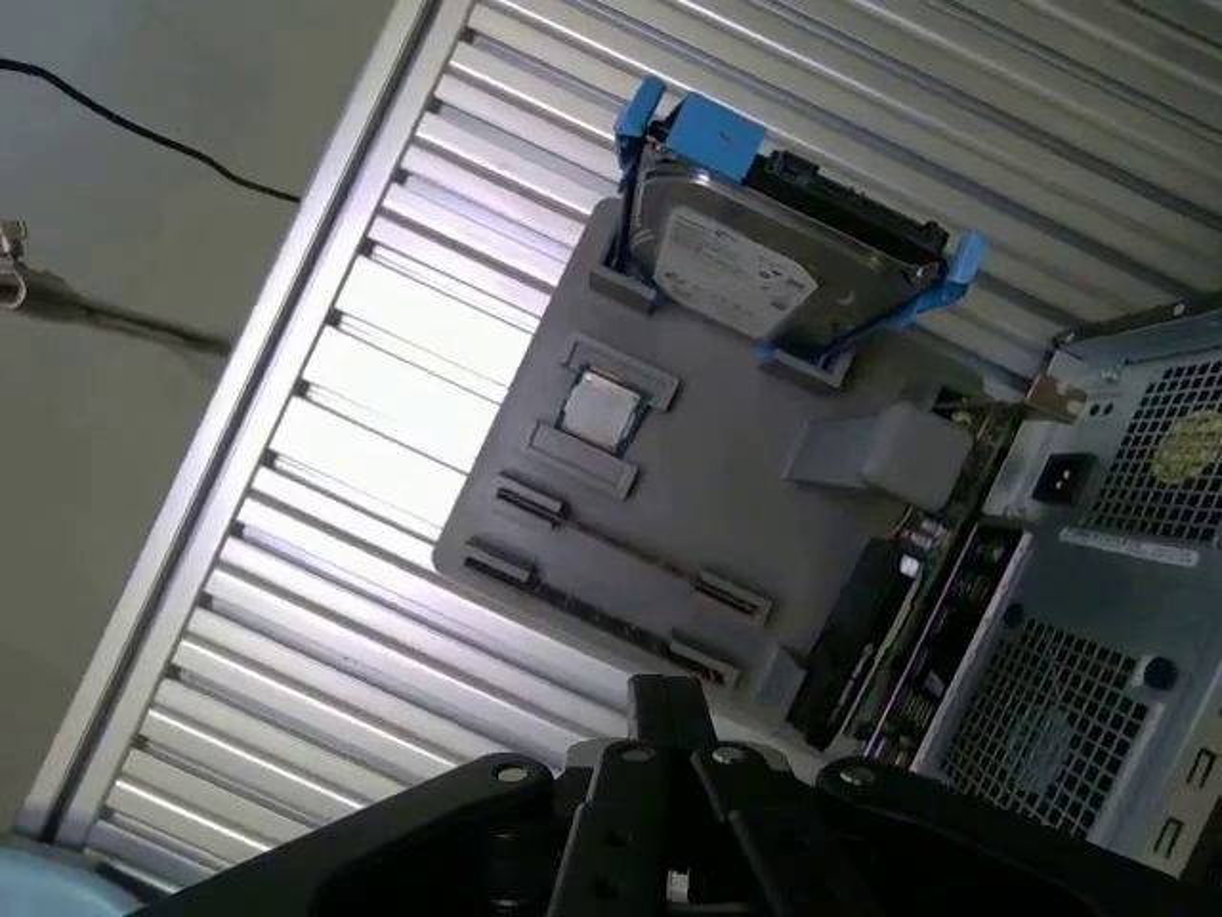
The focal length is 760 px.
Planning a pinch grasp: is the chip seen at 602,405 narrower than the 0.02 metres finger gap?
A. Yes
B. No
B
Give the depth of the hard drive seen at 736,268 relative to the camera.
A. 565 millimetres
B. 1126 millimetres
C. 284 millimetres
C
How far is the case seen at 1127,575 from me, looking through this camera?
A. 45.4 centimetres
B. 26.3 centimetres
B
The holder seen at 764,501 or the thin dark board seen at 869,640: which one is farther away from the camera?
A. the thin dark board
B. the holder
B
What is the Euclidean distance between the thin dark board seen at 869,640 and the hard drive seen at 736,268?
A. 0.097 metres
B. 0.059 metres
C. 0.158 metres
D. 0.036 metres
C
